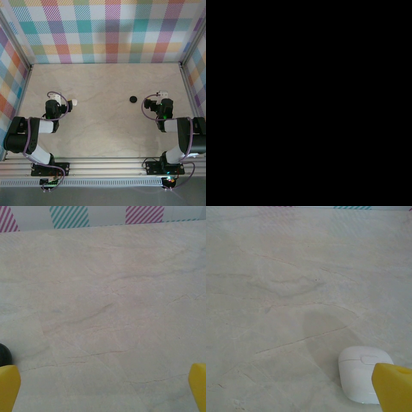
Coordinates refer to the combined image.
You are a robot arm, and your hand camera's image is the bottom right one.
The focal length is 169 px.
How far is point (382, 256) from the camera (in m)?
0.262
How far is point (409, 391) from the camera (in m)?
0.068
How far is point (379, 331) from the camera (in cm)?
17.8
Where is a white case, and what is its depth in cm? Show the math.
Position in the image: (364, 373)
Edge pixels: (352, 400), (370, 346)
Apparent size = sqrt((370 - 352)^2 + (400 - 346)^2) = 57 px
Actual size ≈ 4.7 cm
Distance = focal length * actual size / apparent size = 169 * 4.7 / 57 = 13.9 cm
